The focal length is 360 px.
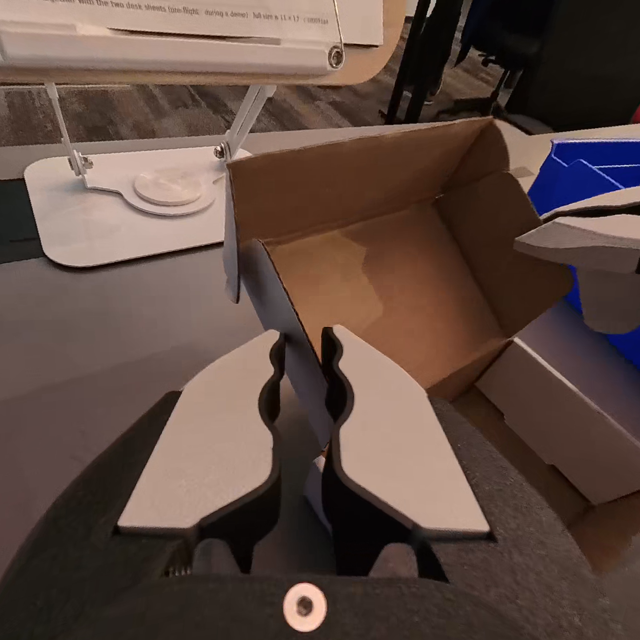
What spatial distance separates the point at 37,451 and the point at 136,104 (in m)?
2.490

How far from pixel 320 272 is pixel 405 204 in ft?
0.245

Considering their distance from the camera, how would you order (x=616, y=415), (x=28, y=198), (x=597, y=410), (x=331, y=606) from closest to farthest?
(x=331, y=606) → (x=597, y=410) → (x=616, y=415) → (x=28, y=198)

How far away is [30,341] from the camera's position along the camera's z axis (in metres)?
0.225

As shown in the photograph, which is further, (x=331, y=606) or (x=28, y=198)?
(x=28, y=198)

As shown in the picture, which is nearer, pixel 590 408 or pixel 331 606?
pixel 331 606

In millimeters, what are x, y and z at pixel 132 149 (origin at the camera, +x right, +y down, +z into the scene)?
(-204, -181, 403)

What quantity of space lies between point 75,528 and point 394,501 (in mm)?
57

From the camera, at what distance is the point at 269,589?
0.047 metres

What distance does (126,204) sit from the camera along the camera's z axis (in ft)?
1.088

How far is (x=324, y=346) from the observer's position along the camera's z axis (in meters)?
0.123

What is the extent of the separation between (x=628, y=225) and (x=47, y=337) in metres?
0.326

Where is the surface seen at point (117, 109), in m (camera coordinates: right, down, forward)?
(-1.104, -1.122, 2.043)

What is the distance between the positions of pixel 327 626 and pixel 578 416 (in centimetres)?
22.7

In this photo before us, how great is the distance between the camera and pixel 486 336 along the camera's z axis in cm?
22.3

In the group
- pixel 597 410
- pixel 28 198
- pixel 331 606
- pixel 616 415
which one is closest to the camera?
pixel 331 606

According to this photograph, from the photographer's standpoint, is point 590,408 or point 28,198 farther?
point 28,198

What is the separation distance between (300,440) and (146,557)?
0.166 metres

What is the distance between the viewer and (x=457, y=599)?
0.047 m

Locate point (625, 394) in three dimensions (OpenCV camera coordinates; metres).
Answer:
(0.251, 0.063, 0.298)

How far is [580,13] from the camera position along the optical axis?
1070 mm

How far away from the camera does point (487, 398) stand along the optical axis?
0.257 meters

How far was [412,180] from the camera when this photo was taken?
0.207 metres
